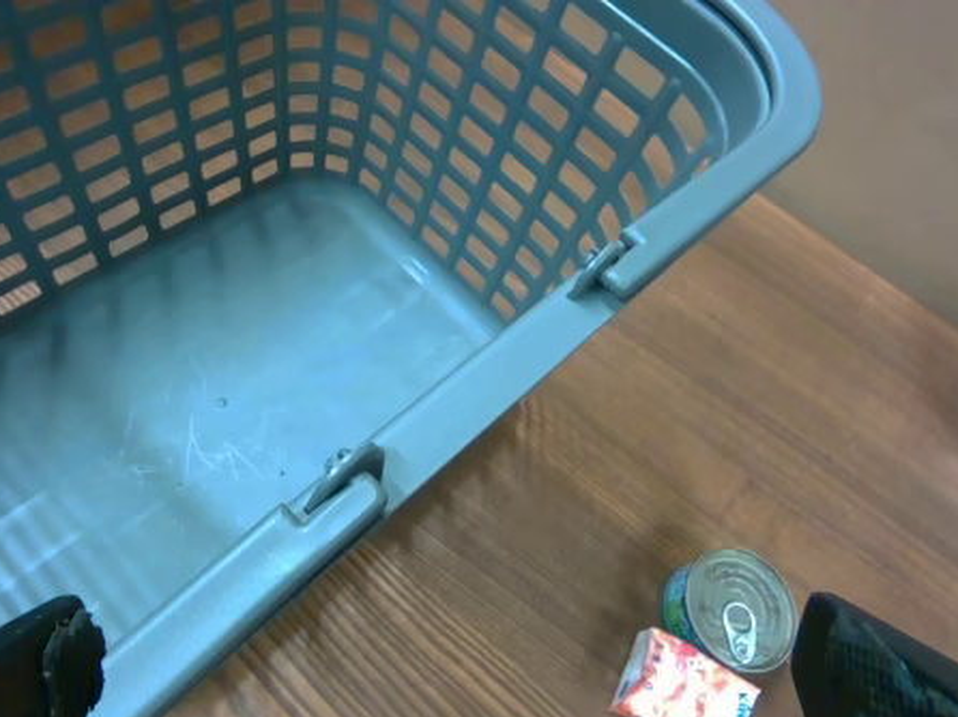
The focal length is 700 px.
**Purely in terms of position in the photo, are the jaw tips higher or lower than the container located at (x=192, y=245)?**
In the photo, the jaw tips appear lower than the container located at (x=192, y=245).

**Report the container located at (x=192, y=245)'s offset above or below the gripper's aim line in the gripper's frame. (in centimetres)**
For the arm to point straight at the container located at (x=192, y=245), its up/down shift in the gripper frame is 5 cm down.

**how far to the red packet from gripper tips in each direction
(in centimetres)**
Your fingertips get to the red packet if you move the hand 14 cm right, 26 cm down and 21 cm forward.

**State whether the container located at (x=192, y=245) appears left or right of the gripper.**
The lateral correction needed for the container located at (x=192, y=245) is to the left.

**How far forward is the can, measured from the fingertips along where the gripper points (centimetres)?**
The axial distance from the jaws to the can is 26 cm.

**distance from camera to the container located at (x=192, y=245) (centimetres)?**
The camera depth at the container located at (x=192, y=245) is 46 cm.

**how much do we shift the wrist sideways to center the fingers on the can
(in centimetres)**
For the fingers to line up with the can, the hand should shift 18 cm right.

